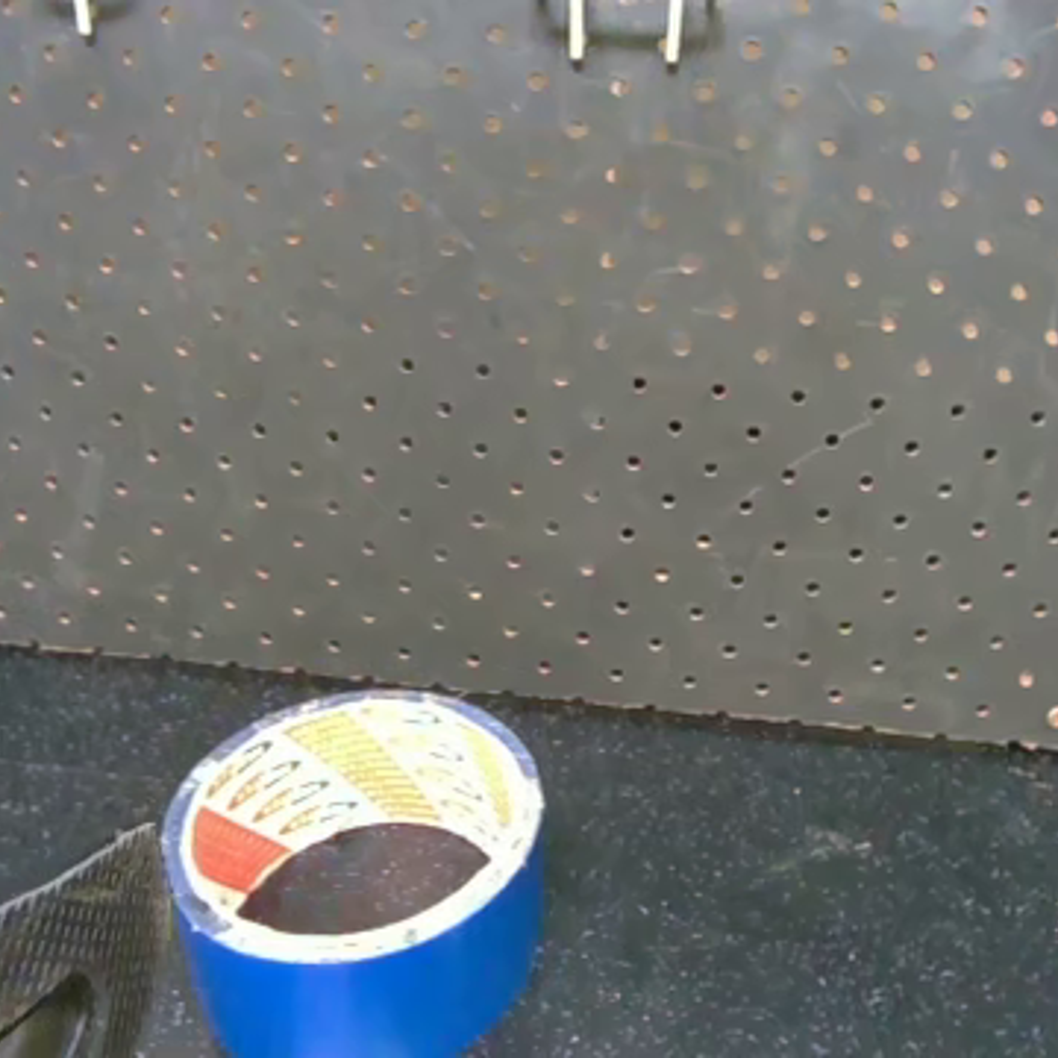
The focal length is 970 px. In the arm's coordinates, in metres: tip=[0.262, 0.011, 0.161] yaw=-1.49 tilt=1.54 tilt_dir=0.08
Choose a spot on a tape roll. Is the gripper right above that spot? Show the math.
Tape roll: pixel (354, 818)
Spot straight below the gripper: below the image
Gap right in the image ≈ -0.076 m
Gap up in the image ≈ 0.140 m
Image right, in the arm's axes = (cos(yaw), sin(yaw)) = (cos(-1.49), sin(-1.49)) = (0.081, -0.997)
Image up, in the arm's axes = (-sin(yaw), cos(yaw)) = (0.997, 0.081)
Move = gap right × image right + gap up × image up = -0.076 × (0.081, -0.997) + 0.140 × (0.997, 0.081) = (0.133, 0.087) m
New position = tip + move = (0.262, 0.011) + (0.133, 0.087) = (0.395, 0.098) m
Length of the move = √(0.133² + 0.087²) = 0.159 m
Lined up (within 0.02 m)? 0.159 ≥ 0.02, so no
